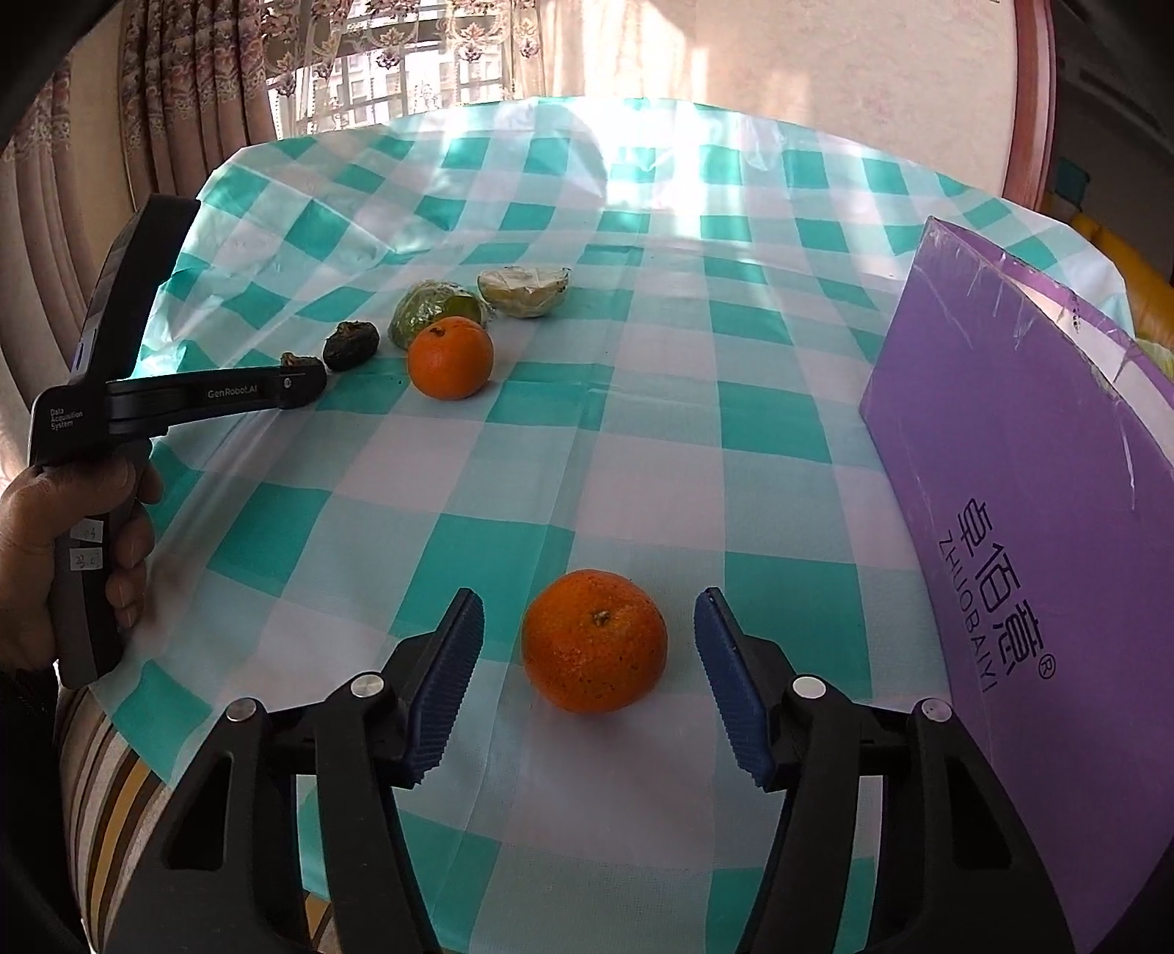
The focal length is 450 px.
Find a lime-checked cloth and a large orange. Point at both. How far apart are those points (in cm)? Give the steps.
Lime-checked cloth: pixel (670, 432), depth ≈ 20.6 cm
Large orange: pixel (593, 630), depth ≈ 10.9 cm
Difference across the image ≈ 7.1 cm
Depth difference = 20.6 − 10.9 = 9.7 cm
Straight-line distance = √(difference across the image² + depth difference²) = √(7.1² + 9.7²) = 12.0 cm
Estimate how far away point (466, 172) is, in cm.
46.4
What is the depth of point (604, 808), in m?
0.102
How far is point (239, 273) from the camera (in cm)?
30.9
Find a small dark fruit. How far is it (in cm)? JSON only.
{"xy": [352, 343], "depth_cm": 24.5}
